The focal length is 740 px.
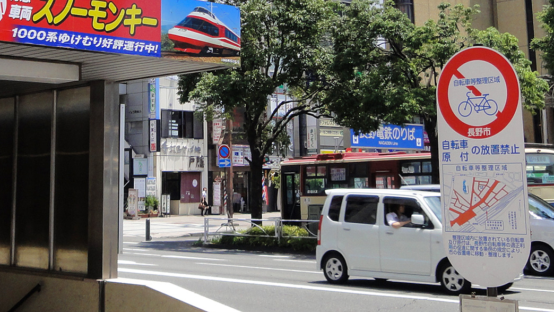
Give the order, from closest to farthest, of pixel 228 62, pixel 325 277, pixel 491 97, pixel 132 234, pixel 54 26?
1. pixel 491 97
2. pixel 54 26
3. pixel 228 62
4. pixel 325 277
5. pixel 132 234

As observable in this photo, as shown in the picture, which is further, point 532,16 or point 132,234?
point 532,16

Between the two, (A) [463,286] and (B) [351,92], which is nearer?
(A) [463,286]

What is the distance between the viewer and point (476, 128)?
196 inches

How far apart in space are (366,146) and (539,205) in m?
15.7

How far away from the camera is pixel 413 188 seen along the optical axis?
574 inches

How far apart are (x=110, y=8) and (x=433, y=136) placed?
58.9ft

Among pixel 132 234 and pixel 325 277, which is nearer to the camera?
pixel 325 277

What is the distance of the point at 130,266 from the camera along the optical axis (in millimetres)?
18994

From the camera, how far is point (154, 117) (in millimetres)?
46769

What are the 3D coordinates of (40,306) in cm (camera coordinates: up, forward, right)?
(-174, 854, -275)

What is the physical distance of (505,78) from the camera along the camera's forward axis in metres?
4.85

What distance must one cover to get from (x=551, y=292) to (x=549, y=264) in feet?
8.71

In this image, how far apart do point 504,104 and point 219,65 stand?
316 centimetres

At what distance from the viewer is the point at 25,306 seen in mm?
8736

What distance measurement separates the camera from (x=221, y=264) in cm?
1987

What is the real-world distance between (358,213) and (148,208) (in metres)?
34.4

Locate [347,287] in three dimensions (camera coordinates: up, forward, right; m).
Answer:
(-2.51, 14.51, 1.35)

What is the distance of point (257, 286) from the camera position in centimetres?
1488

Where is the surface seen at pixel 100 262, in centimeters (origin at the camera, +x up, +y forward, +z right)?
(-113, 778, -186)

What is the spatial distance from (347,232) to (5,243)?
24.0 ft

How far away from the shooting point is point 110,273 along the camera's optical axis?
7835 millimetres

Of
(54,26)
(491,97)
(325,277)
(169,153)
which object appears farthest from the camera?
(169,153)
